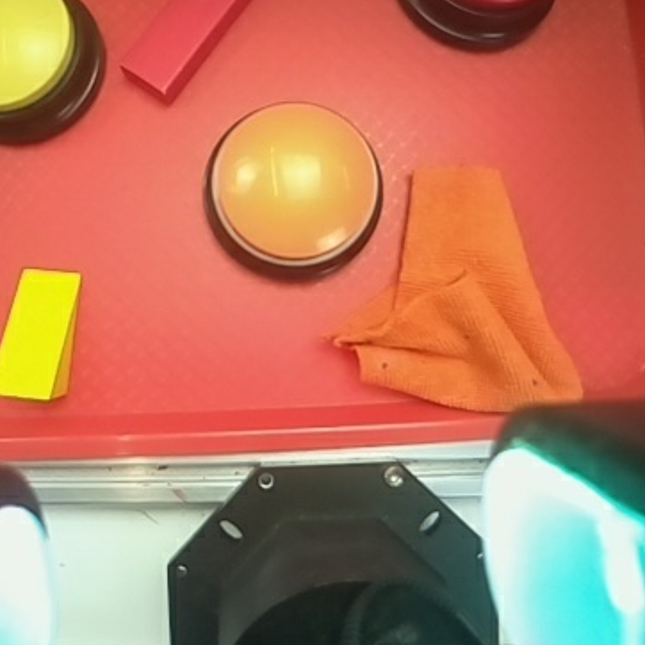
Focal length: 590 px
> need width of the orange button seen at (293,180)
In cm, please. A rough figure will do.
approximately 8 centimetres
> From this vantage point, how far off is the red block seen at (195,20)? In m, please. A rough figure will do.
approximately 0.29 metres
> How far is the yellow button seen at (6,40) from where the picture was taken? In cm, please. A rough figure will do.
approximately 27 centimetres
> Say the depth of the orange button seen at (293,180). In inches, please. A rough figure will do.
approximately 11 inches
